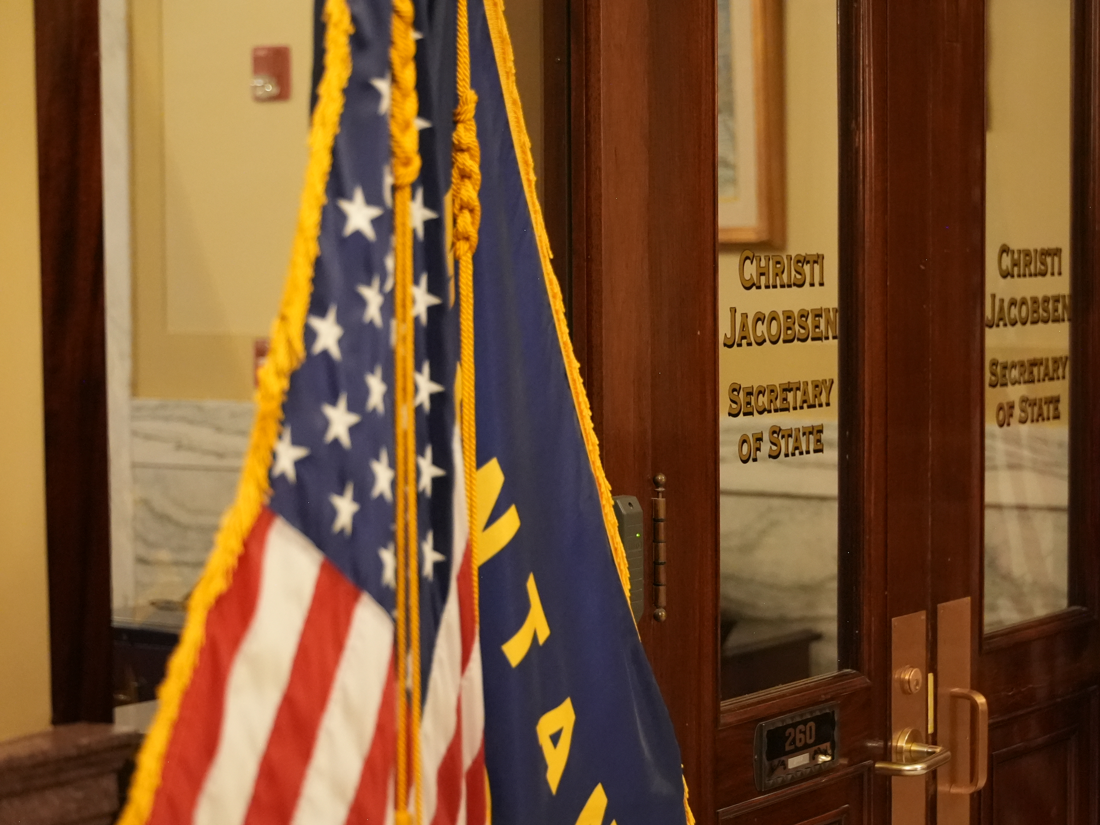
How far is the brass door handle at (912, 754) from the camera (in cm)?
389.4
